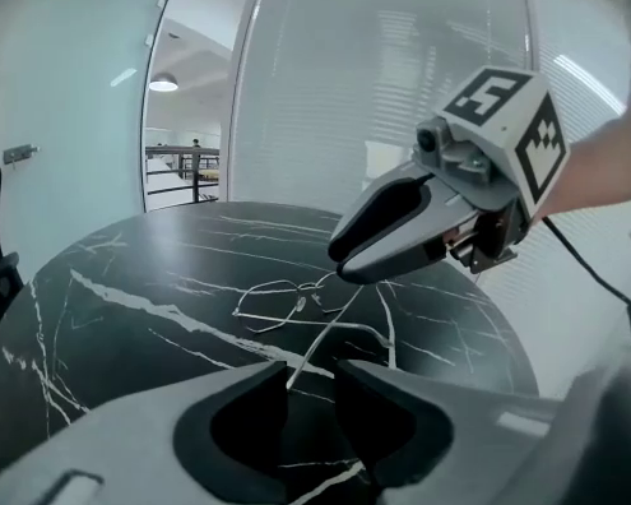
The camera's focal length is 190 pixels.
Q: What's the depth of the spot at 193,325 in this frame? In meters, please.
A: 0.150 meters
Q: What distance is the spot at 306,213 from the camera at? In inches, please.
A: 23.3 inches
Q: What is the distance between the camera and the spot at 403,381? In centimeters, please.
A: 6.5 centimeters
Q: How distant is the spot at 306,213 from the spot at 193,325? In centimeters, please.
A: 48.6 centimeters
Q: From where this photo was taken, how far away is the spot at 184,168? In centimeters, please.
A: 170.6 centimeters
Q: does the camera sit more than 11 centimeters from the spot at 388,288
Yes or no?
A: yes
